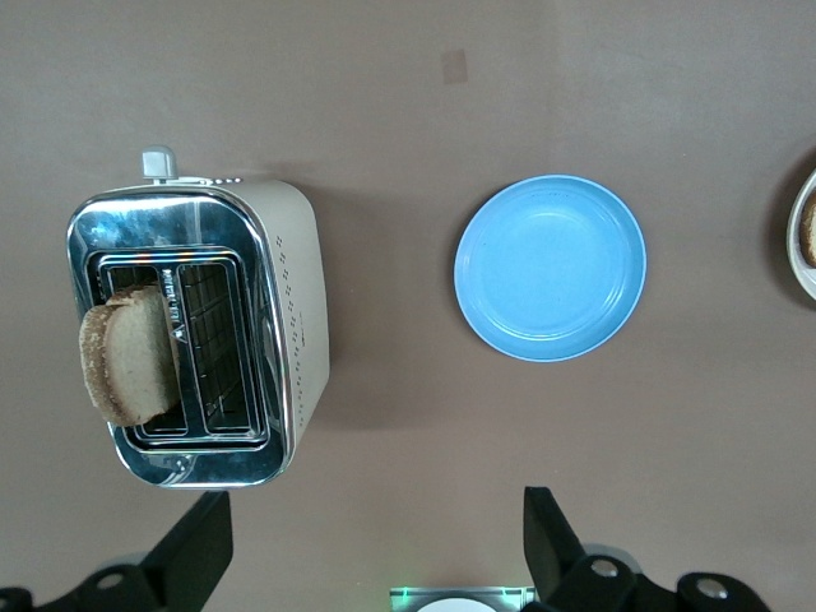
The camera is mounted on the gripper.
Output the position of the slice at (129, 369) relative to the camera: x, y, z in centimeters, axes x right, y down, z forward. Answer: (-20.4, 4.2, 35.4)
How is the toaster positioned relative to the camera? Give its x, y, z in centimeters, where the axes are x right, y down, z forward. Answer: (-13.1, -4.5, 35.1)
